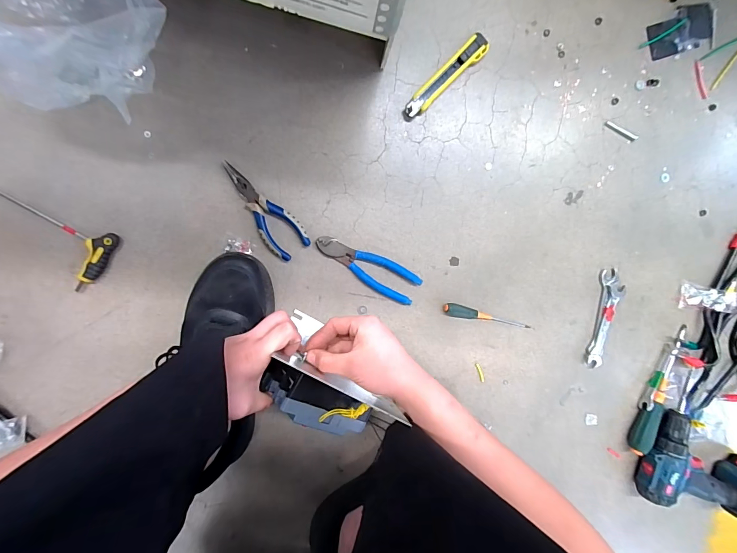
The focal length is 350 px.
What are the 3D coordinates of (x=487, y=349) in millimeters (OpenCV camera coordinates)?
(192, 117, 555)

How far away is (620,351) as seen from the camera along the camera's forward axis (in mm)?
575

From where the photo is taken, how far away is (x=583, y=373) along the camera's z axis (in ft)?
1.889

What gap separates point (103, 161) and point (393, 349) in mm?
459

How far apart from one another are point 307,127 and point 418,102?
6.43 inches

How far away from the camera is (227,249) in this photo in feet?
1.628

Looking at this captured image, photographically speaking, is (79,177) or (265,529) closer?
(79,177)

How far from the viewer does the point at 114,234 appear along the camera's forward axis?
47.7 cm

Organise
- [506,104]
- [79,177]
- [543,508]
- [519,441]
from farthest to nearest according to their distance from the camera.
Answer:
1. [519,441]
2. [506,104]
3. [79,177]
4. [543,508]

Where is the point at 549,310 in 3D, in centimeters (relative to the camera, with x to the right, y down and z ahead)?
(29.5, 5.5, 56.1)

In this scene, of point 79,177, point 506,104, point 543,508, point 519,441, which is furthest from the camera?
point 519,441

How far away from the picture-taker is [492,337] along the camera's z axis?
0.557 m

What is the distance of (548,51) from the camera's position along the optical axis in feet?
1.721

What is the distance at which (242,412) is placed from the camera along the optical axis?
0.376m

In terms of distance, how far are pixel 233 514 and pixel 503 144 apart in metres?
0.712

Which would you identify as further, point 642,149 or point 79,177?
point 642,149

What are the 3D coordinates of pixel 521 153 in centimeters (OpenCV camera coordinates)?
(23.8, -19.2, 53.1)

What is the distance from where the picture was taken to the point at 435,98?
0.503m

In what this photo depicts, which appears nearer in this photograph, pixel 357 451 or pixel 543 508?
pixel 543 508

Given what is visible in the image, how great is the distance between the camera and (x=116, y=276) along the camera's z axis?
484 mm

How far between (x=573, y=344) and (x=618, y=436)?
18.7 centimetres

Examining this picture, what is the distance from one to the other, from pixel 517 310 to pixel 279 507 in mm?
494

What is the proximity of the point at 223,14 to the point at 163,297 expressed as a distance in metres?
0.392
